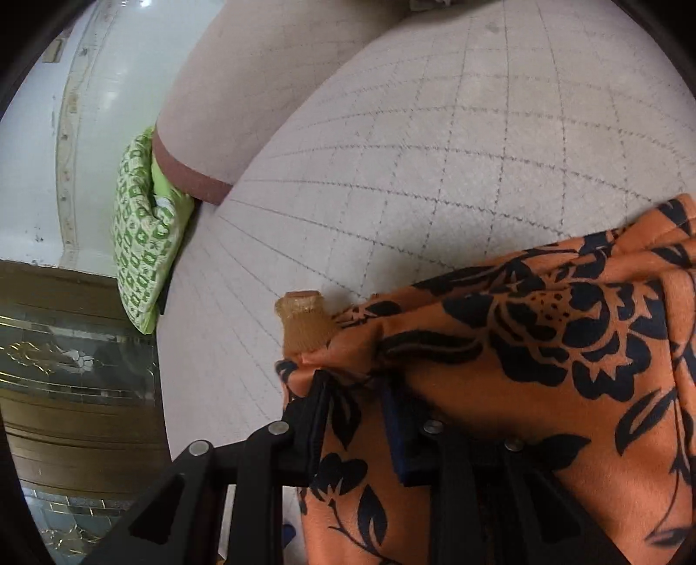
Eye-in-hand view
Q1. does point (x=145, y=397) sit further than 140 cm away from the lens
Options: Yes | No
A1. No

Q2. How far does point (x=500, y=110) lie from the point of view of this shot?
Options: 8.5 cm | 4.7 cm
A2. 8.5 cm

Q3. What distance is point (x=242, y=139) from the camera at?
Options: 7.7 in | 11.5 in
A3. 11.5 in

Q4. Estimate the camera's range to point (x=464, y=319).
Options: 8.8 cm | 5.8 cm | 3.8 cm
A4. 8.8 cm

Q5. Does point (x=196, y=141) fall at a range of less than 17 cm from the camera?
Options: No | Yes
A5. No

